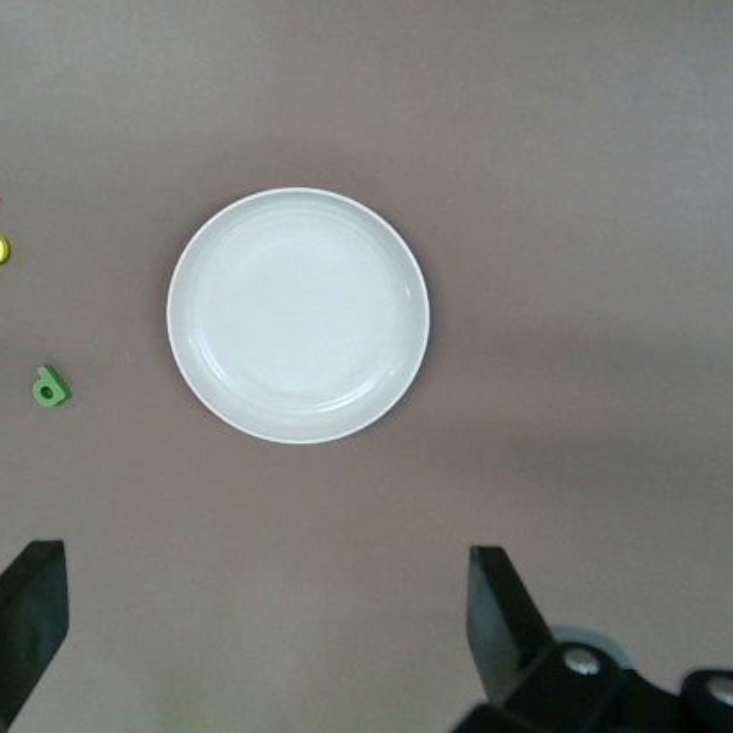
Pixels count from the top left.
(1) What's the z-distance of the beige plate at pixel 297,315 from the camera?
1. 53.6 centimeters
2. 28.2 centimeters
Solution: 1
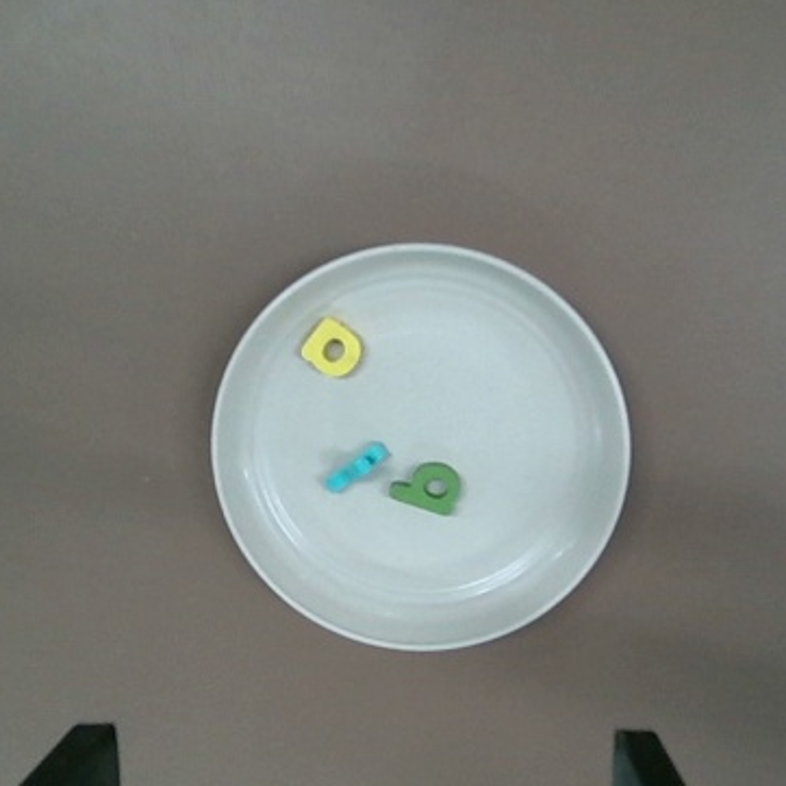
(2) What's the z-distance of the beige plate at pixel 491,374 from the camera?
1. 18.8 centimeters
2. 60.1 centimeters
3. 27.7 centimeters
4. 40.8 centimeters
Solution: 4
